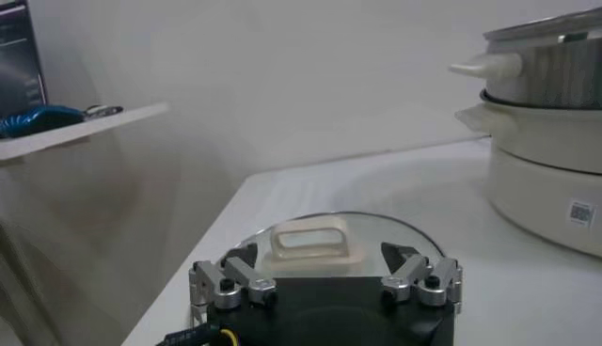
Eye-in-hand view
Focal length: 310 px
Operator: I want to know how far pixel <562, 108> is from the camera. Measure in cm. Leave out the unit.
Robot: 26.7
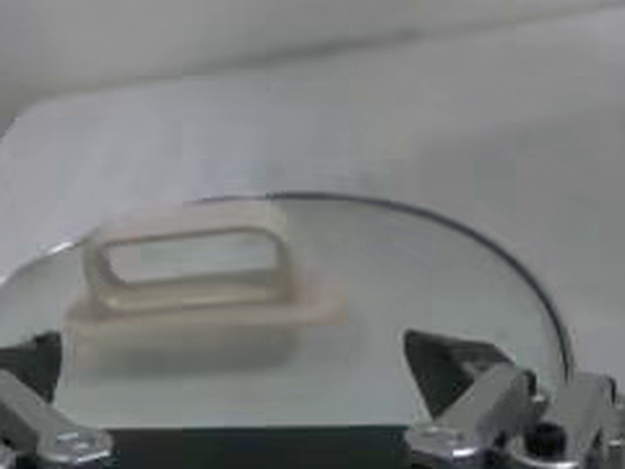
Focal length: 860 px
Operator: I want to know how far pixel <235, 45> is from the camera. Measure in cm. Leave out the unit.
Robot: 72.0
